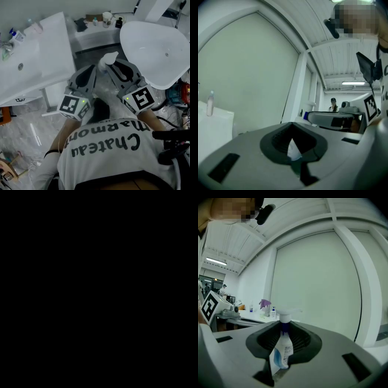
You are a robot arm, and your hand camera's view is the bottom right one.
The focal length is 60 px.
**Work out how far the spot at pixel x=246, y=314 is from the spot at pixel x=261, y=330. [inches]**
Around 37.5 in, point to point.

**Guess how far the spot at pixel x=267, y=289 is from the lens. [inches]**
Roughly 43.5 in from the viewpoint.

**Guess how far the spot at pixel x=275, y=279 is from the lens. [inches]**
About 46.6 in.

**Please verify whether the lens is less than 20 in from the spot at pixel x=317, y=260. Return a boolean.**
False

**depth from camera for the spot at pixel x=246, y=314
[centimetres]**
About 67.1 cm.

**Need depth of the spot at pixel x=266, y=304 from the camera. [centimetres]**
Maybe 76.5 cm.

